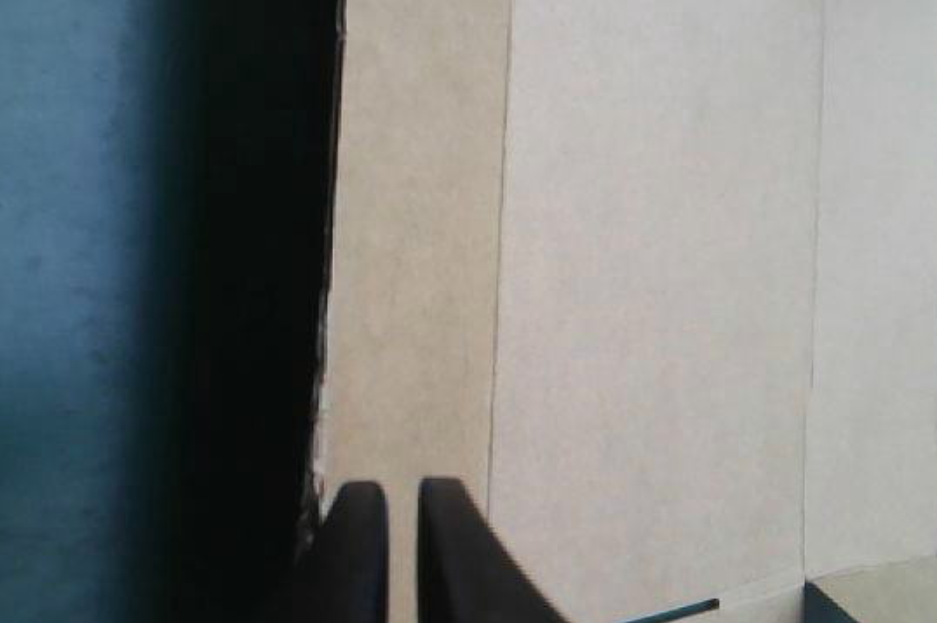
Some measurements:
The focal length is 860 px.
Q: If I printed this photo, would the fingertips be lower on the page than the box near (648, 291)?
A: Yes
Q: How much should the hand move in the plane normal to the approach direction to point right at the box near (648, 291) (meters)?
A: Right by 0.086 m / down by 0.025 m
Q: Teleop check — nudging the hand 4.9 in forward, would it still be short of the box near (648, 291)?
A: Yes
